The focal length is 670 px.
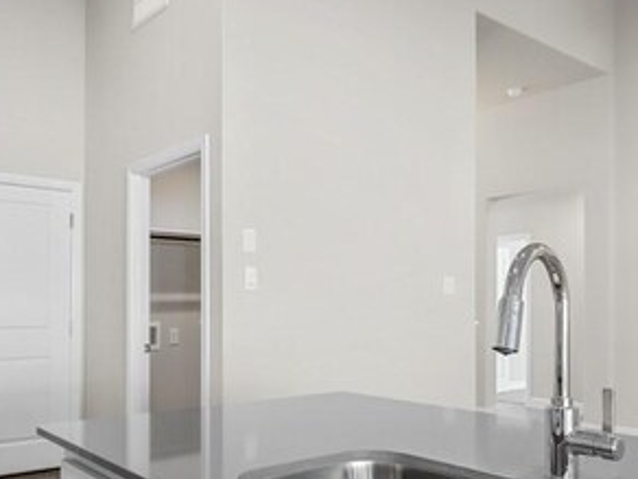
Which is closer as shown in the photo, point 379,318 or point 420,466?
point 420,466

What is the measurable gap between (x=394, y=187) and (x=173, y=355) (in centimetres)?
226

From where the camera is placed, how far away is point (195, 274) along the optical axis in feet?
17.5

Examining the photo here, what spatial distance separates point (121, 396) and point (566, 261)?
4.21 m

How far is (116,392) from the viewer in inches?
167

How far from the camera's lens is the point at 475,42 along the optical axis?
486 centimetres

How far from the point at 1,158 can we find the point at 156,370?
75.2 inches

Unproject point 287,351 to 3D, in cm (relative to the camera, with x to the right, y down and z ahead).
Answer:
(-17, 59, 347)

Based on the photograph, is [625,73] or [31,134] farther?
[625,73]

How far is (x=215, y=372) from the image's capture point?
3.24m

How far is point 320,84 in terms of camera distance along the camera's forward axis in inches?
148

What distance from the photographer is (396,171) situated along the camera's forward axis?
4.13m

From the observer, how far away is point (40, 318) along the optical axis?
177 inches

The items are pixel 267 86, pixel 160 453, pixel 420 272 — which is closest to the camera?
pixel 160 453

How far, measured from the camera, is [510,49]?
539cm

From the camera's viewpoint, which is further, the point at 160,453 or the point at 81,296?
the point at 81,296

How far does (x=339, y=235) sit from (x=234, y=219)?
2.33 feet

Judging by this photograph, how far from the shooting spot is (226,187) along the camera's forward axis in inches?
129

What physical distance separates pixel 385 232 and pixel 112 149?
189cm

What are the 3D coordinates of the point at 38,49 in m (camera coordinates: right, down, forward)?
(-1.99, -1.33, 4.70)

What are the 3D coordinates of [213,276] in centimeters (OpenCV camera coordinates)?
(-54, 19, 331)

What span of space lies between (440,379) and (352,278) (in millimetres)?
994

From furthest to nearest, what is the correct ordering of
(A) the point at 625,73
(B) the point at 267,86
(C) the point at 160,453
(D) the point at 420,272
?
(A) the point at 625,73, (D) the point at 420,272, (B) the point at 267,86, (C) the point at 160,453
